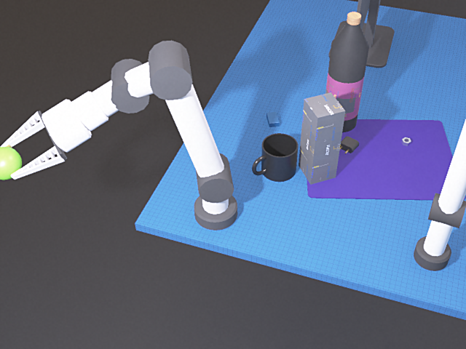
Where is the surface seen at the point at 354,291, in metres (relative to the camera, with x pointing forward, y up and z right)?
(2.197, -0.419, 0.435)

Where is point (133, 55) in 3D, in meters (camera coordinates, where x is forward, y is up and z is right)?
(3.268, 0.631, -0.527)

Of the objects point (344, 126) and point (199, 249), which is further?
point (199, 249)

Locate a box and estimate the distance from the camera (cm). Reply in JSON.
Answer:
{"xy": [320, 137], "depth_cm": 134.7}

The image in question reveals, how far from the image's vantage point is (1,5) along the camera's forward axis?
12.003ft

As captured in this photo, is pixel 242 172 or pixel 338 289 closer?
pixel 242 172

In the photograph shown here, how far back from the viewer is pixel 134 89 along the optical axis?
45.55 inches

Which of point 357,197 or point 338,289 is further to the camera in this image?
point 338,289

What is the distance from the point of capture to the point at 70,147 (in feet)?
3.913

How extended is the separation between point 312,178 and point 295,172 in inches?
2.16

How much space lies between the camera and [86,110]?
3.853 feet

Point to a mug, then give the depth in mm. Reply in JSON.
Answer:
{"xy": [277, 164], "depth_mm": 1418}

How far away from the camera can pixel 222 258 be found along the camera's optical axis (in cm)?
231.1

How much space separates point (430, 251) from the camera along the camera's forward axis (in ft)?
4.100

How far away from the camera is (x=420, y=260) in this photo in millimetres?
1265

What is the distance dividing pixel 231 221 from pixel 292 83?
0.549 m

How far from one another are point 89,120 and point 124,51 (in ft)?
7.251

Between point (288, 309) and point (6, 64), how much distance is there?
6.690 feet

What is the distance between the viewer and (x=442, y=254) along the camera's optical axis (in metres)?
1.257
